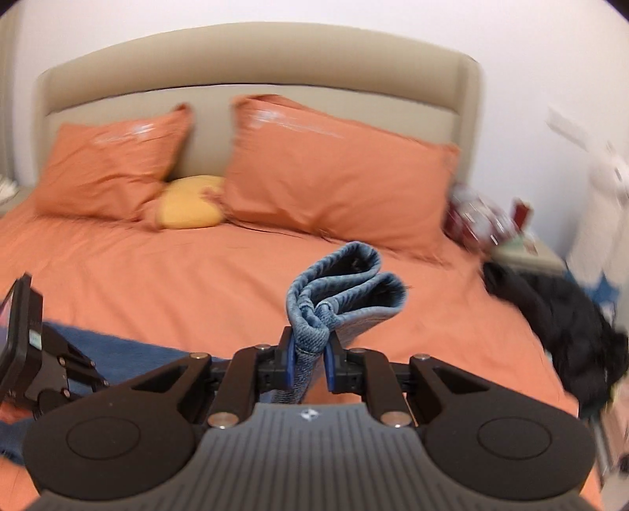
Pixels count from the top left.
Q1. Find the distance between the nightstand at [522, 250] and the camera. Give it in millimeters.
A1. 939mm

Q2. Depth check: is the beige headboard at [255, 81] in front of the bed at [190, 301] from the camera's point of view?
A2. No

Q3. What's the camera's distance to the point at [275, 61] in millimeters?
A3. 794mm

